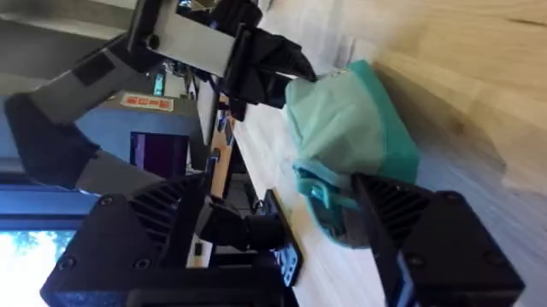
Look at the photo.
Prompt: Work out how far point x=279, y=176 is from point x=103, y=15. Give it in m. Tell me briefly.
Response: About 7.023 metres.

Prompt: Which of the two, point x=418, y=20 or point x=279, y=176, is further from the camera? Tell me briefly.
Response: My answer is point x=279, y=176.

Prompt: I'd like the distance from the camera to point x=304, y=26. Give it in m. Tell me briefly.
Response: 0.573 metres or so.

